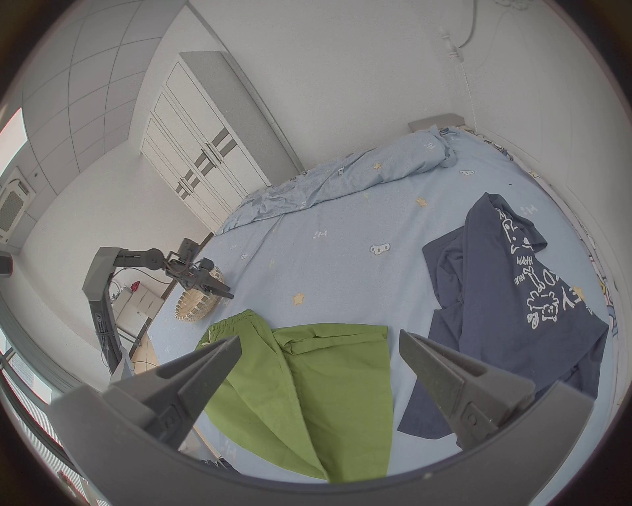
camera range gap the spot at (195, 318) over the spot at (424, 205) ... 9.3 cm
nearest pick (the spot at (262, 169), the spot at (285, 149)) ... the spot at (262, 169)
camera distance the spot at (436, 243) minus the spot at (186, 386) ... 28.5 cm
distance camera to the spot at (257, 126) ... 131.6 cm
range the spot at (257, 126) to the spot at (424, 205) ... 161.4 cm
